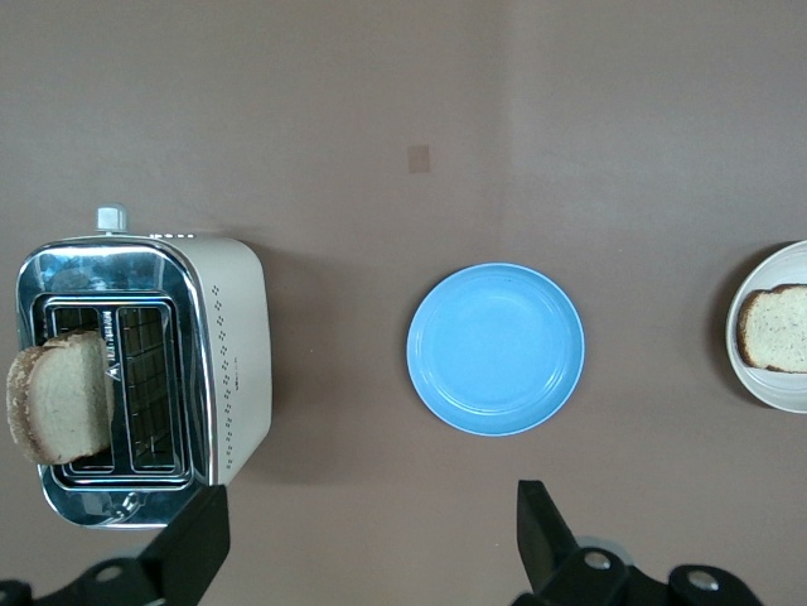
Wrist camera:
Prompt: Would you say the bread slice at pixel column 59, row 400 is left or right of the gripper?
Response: For the bread slice at pixel column 59, row 400, it's left.

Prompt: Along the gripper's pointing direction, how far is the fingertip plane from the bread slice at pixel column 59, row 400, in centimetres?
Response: I'd say 20.7cm.

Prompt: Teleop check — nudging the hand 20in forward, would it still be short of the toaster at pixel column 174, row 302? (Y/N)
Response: N

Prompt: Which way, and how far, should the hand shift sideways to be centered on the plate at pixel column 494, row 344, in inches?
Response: It comes to 4.3in right.

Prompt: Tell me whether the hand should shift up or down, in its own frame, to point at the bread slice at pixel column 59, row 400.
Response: The gripper should go down.

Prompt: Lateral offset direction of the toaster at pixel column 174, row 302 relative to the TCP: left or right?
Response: Left.

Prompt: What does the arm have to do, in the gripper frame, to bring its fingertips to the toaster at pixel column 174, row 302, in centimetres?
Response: You'd move 17.4cm left, 4.8cm up and 22.4cm forward.

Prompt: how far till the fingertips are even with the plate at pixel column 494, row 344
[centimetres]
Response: That'd be 39.8cm.

